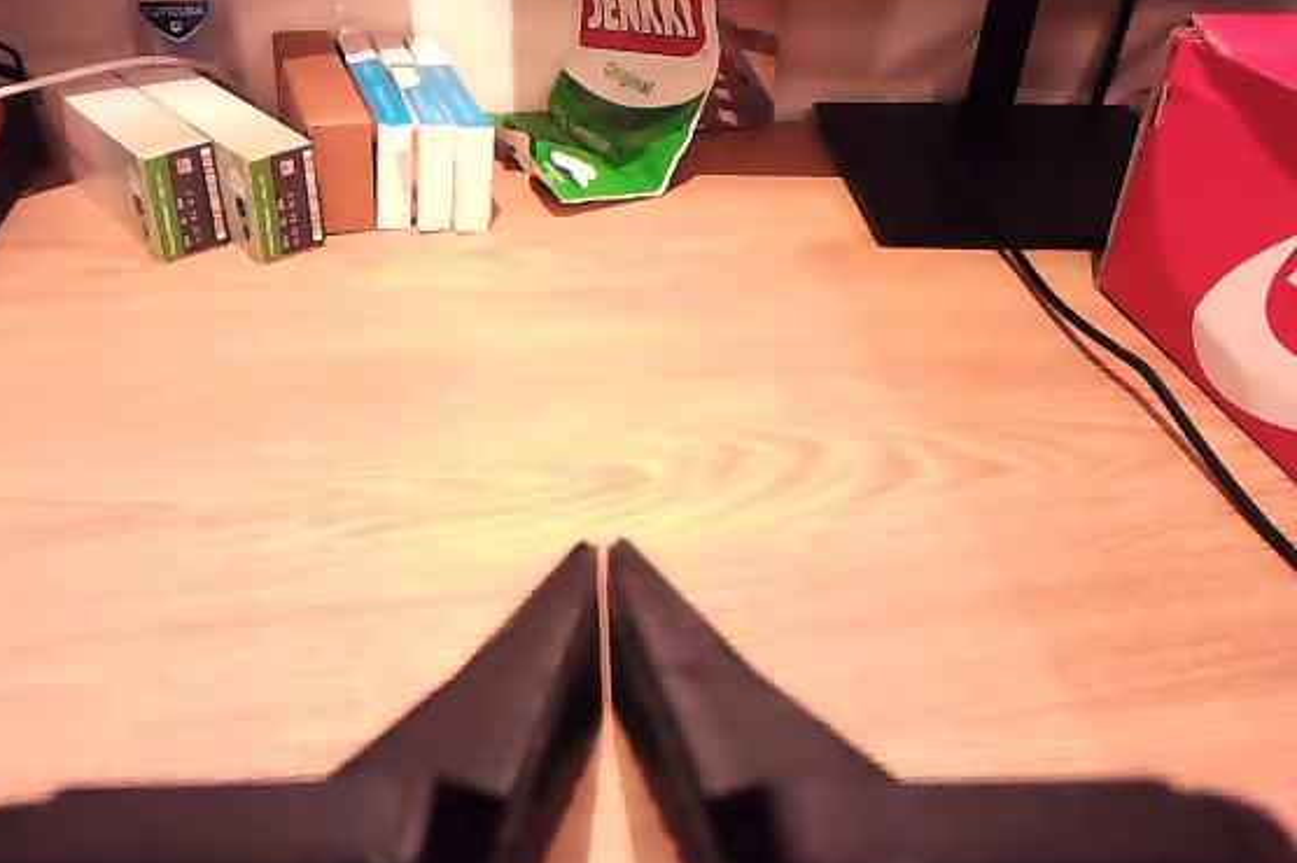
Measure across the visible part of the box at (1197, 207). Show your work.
Physical span: about 13.7 cm
Endpoints: (1197, 17), (1197, 381)
Apparent span = 381 - 17 = 364 px
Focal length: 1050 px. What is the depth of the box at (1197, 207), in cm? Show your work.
Depth = focal length * physical span / apparent span = 1050 * 13.7 / 364 = 39.5 cm
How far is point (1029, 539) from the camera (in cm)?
32.7
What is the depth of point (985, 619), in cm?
29.9
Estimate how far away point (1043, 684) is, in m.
0.279
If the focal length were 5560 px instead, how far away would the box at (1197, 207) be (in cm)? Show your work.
Depth = focal length * physical span / apparent span = 5560 * 13.7 / 364 = 209.3 cm
